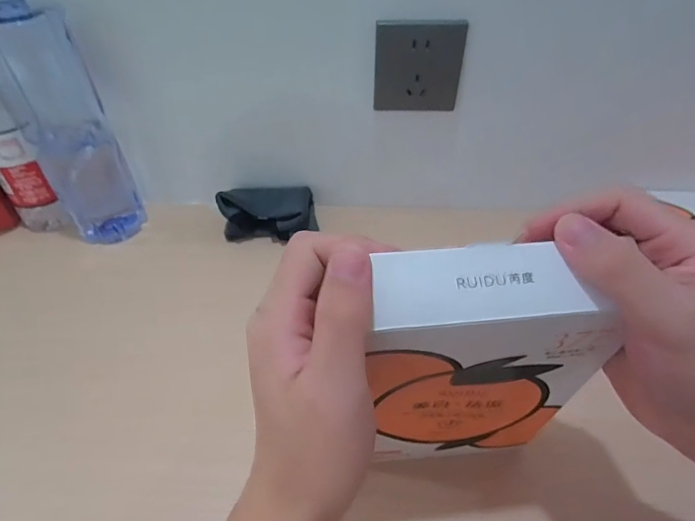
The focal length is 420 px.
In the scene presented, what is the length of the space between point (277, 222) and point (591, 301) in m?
0.366

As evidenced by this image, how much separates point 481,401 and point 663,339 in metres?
0.113

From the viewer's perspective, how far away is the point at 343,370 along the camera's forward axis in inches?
6.24

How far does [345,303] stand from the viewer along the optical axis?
0.522 ft

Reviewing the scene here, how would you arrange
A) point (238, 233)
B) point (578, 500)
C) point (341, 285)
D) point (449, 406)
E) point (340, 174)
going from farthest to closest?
point (340, 174) → point (238, 233) → point (578, 500) → point (449, 406) → point (341, 285)

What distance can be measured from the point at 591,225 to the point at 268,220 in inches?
14.75

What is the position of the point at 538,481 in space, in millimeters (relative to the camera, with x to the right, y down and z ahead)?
(144, 167, 321)

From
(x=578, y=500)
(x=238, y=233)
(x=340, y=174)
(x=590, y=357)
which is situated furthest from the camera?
(x=340, y=174)

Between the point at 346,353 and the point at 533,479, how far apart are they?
25.2 cm

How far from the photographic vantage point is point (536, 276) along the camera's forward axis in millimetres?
184

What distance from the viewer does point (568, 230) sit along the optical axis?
184mm

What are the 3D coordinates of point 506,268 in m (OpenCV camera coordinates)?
(0.070, 0.003, 0.185)

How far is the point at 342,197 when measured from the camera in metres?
0.561

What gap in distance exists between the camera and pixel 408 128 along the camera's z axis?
1.704ft

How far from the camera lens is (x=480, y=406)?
0.256 metres

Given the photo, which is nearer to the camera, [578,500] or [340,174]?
[578,500]

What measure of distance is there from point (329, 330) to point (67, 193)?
0.433 m

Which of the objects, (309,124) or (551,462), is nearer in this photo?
(551,462)

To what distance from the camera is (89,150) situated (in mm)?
451

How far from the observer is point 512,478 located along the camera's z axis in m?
0.322

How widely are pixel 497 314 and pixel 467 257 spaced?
0.089 feet

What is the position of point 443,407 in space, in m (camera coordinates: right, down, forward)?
(0.058, 0.089, 0.256)

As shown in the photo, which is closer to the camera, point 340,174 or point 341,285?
point 341,285
